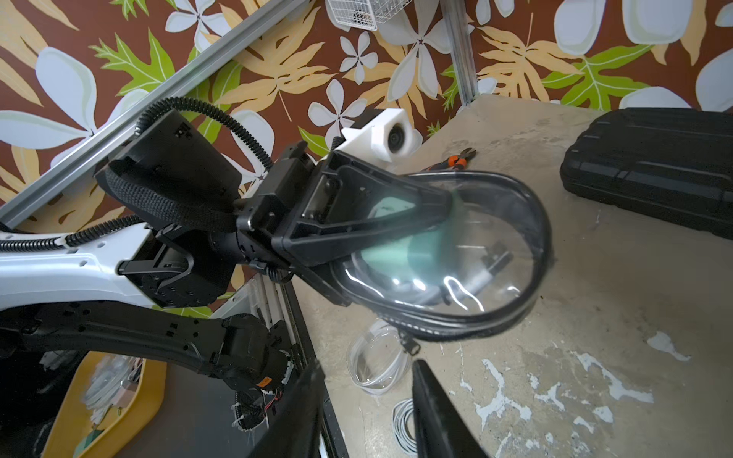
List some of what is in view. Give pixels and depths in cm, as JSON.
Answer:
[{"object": "black-rimmed oval case", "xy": [495, 278], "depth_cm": 10.3}, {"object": "teal plug", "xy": [396, 245], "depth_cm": 12.6}]

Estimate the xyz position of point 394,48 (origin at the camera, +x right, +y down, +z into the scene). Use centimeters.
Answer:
(7.1, -40.3, 61.8)

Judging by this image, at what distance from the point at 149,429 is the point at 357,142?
74.3cm

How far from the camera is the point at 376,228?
0.12m

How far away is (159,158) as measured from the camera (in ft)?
0.50

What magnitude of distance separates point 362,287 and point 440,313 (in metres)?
0.04

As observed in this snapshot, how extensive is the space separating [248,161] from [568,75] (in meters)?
0.70

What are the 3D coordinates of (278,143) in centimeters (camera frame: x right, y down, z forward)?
(-19.8, -18.0, 58.9)

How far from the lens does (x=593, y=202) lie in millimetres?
402

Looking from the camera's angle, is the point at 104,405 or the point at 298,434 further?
the point at 104,405

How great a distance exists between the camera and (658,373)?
26.9 cm

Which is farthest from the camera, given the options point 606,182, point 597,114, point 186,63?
point 597,114

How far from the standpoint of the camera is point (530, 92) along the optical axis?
0.62m

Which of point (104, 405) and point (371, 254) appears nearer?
point (371, 254)

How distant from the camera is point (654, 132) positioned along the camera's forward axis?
0.35 metres

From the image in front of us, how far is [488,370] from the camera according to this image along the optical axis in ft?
1.11

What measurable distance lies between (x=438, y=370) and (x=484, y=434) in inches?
3.27

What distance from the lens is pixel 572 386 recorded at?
29.4 centimetres
